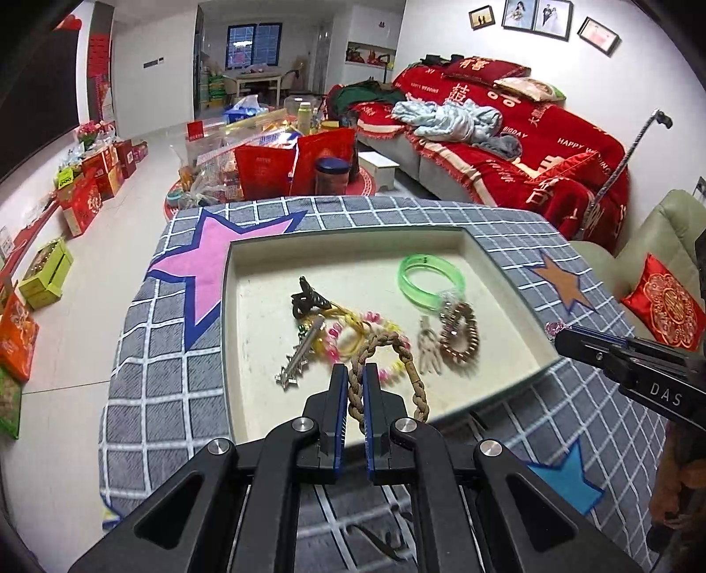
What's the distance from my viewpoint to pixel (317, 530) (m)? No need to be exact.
0.13
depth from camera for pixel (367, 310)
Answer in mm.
256
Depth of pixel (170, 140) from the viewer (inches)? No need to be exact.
22
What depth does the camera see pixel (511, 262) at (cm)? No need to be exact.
36
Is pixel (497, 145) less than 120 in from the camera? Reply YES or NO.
YES
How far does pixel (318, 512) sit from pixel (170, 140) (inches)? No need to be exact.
35
